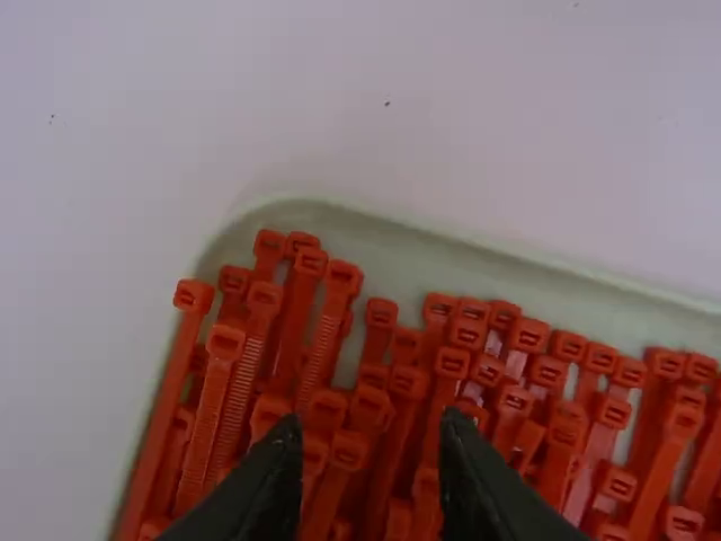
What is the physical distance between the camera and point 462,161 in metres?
0.144

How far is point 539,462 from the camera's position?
123mm

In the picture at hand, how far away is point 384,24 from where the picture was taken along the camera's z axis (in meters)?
0.151

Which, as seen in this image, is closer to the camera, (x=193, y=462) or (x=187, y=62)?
(x=193, y=462)

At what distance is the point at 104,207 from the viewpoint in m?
0.141

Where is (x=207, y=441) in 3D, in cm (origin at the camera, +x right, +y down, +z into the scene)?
(-4.4, 4.5, 11.8)

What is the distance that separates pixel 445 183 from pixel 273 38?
0.077 m

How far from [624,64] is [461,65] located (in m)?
0.056

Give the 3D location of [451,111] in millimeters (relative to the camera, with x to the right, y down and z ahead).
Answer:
(27, -55, 147)

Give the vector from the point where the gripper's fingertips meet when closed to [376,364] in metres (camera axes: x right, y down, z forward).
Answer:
(0.001, -0.008, 0.033)

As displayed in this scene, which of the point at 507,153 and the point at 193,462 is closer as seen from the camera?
the point at 193,462

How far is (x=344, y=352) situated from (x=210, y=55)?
11.0cm

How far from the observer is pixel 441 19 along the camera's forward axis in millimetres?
151

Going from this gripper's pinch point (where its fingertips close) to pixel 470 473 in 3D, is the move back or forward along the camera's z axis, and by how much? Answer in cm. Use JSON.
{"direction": "back", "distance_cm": 2.6}

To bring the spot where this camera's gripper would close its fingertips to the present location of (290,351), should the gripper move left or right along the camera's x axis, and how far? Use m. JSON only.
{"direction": "left", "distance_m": 0.023}

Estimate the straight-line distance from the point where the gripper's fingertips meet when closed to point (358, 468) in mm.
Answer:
24

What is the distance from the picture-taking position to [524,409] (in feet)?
0.404

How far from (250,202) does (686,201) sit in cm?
14.2

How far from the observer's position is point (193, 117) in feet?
0.478

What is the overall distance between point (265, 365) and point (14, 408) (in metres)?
0.080

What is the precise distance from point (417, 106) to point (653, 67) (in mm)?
83

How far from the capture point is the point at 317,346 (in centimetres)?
12.5

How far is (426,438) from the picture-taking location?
0.402 ft

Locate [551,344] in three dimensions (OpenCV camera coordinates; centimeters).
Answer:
(5.5, 2.1, 13.2)
